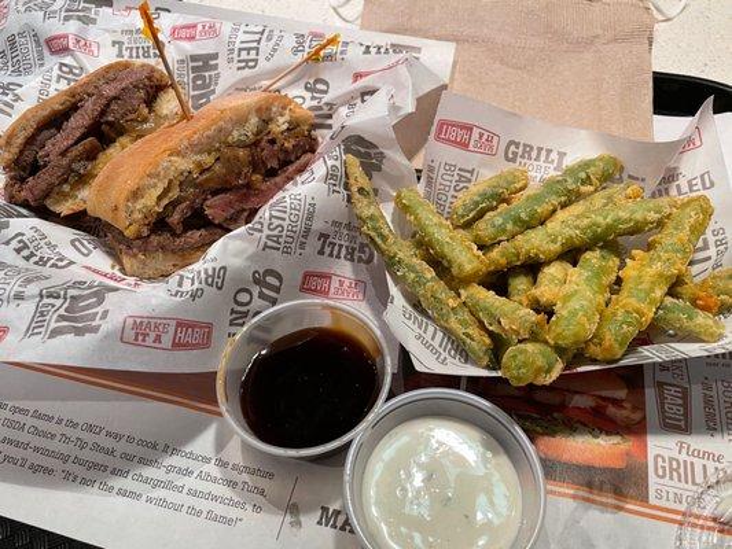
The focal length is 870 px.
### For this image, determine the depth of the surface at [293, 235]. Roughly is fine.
around 0.34 metres

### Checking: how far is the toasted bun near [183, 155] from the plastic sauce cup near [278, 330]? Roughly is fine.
around 0.09 metres

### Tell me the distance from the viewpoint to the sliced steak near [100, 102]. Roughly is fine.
around 0.39 metres

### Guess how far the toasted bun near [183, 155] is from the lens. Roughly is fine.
around 0.36 metres

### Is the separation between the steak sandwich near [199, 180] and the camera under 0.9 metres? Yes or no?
yes

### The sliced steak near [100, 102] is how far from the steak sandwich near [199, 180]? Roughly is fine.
around 0.07 metres

